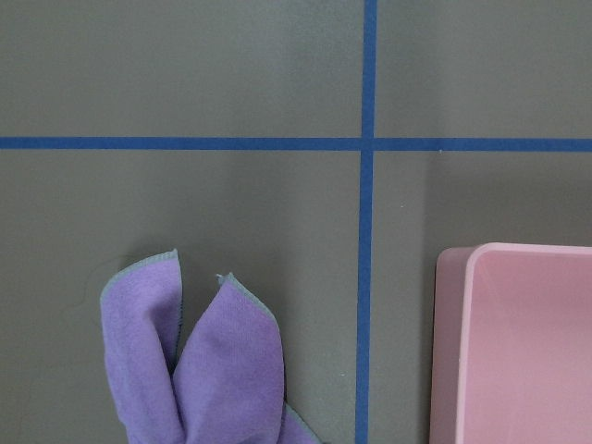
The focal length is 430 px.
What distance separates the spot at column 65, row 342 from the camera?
355 millimetres
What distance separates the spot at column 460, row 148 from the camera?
329 millimetres
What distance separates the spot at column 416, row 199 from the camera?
332 millimetres
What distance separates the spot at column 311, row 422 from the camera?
340 millimetres
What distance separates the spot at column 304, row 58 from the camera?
338 millimetres
